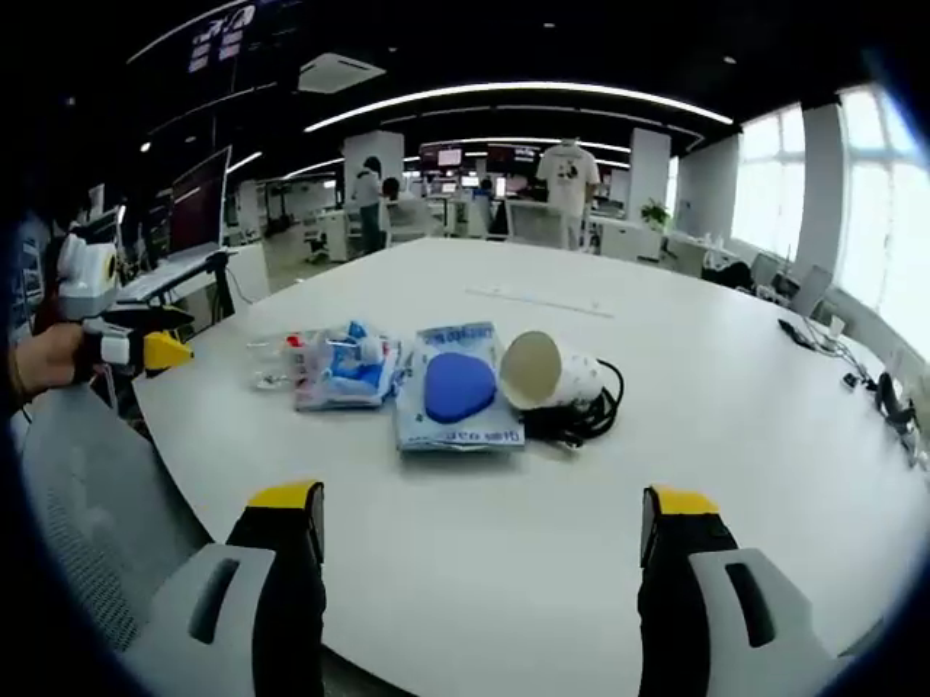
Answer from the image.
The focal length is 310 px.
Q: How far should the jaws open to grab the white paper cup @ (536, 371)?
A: 6.0 cm
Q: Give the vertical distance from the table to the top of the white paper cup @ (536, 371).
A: 8.1 cm
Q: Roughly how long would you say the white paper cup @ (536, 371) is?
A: 9.3 cm
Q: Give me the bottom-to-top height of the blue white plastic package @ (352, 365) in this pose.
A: 5.3 cm
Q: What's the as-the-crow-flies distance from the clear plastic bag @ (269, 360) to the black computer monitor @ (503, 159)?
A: 346.0 cm
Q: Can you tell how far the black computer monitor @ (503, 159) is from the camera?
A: 295.8 cm
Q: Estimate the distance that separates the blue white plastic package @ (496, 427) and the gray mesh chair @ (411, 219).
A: 298.6 cm
